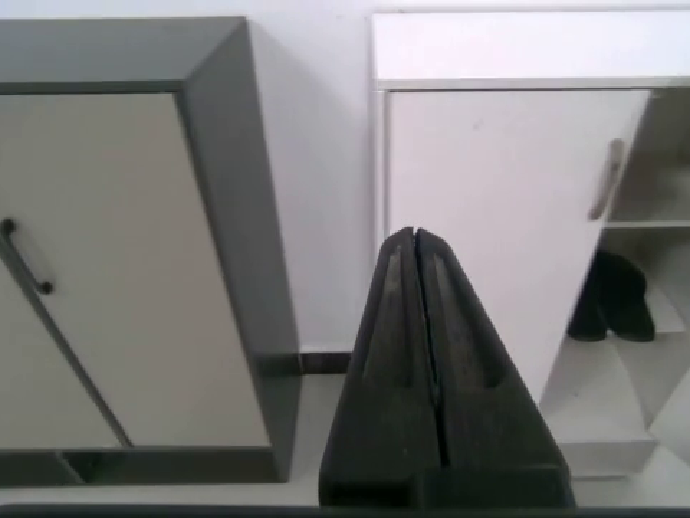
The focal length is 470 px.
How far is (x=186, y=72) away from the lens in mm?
429

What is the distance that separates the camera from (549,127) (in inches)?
16.55

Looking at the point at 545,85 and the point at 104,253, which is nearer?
the point at 545,85

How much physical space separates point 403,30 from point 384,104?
0.186m

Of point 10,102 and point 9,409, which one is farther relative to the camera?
point 9,409

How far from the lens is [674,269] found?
709mm

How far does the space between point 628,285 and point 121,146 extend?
0.724 metres

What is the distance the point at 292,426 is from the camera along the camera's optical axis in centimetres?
94.1

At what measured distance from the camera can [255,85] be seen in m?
0.668

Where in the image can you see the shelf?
(680, 202)

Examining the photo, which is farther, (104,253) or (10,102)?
(104,253)

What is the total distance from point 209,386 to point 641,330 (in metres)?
0.633

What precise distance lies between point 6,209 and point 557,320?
0.627 meters

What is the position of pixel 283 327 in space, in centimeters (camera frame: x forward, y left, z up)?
(85.6, 10.7, -12.1)

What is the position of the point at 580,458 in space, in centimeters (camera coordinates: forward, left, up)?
(82.5, -42.3, -35.9)

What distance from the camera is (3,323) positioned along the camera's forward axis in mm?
617

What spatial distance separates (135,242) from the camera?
20.43 inches

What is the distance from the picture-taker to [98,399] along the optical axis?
0.712 metres
